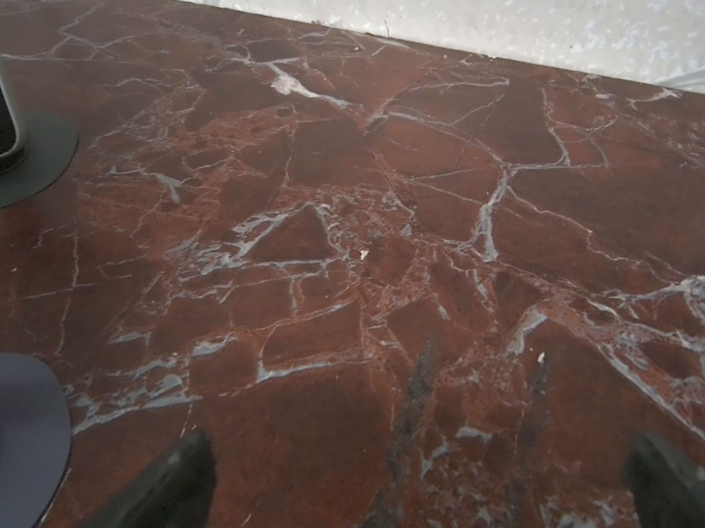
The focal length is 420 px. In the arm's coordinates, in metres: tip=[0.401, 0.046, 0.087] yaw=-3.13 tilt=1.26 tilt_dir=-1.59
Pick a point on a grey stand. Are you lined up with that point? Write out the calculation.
Grey stand: pixel (14, 397)
Spot straight below the gripper: (390, 527)
Error right in the image ~ -0.150 m
Error up in the image ~ 0.039 m
Image right, in the arm's axes = (cos(yaw), sin(yaw)) = (cos(-3.13), sin(-3.13)) = (-1.000, -0.012)
Image up, in the arm's axes = (-sin(yaw), cos(yaw)) = (0.012, -1.000)
Move = error right * image right + error up * image up = -0.150 * (-1.000, -0.012) + 0.039 * (0.012, -1.000) = (0.150, -0.037) m
Goal = tip + move = (0.401, 0.046) + (0.150, -0.037) = (0.551, 0.009) m
Length of the move = sqrt(0.150**2 + (-0.037)**2) = 0.154 m
Lined up (within 0.02 m)? 0.154 >= 0.02, so no
